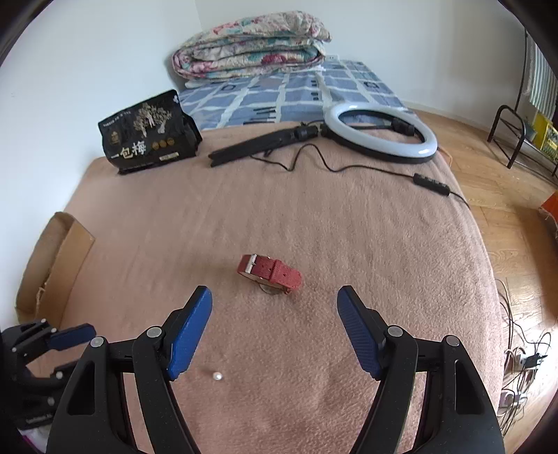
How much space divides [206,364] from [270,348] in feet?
0.226

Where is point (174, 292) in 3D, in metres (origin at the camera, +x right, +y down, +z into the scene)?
(-0.121, 0.074, 0.234)

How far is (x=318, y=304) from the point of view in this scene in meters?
0.207

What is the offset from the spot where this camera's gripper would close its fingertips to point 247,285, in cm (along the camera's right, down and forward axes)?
(-3.0, 2.2, 10.0)

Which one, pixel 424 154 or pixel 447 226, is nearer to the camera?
pixel 447 226

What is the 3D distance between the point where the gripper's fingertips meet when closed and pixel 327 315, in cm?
9.8

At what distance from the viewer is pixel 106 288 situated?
0.809ft

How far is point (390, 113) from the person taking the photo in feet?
1.374

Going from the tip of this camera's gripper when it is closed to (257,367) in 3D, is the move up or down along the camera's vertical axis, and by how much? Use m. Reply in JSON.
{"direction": "down", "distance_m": 0.094}

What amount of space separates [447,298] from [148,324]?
356mm

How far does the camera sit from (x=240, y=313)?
0.692 ft

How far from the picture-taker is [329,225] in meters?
0.262

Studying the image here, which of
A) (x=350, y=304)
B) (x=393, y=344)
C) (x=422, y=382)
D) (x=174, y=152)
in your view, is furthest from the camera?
(x=174, y=152)

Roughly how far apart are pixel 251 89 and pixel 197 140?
1.399ft

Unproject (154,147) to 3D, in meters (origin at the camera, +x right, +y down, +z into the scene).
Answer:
(-0.250, -0.175, 0.373)

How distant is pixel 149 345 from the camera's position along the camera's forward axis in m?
0.063

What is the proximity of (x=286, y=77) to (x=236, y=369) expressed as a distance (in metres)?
0.967

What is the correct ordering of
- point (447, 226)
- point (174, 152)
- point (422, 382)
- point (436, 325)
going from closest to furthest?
point (422, 382) → point (436, 325) → point (447, 226) → point (174, 152)

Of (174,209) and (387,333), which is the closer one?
(387,333)

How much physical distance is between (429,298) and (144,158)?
0.555 meters

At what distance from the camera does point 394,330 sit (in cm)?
7.0

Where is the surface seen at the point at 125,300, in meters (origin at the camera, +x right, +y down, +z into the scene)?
(-0.205, 0.095, 0.232)

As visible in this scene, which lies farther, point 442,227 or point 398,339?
point 442,227

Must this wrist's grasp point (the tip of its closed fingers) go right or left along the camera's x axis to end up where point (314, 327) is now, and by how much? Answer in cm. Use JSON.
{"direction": "right", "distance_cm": 3.8}

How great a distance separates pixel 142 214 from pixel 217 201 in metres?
0.147

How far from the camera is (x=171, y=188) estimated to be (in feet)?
1.163

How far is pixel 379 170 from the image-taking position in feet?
1.018
